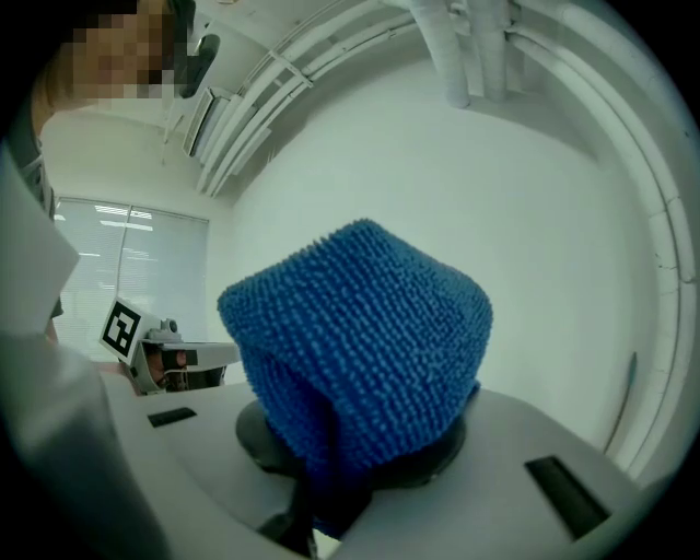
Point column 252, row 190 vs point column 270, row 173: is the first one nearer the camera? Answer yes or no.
No
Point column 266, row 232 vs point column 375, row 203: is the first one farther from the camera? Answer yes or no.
Yes
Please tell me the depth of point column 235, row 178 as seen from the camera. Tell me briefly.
I'd estimate 2.05 metres.
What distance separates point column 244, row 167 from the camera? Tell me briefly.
I'd estimate 1.87 metres.
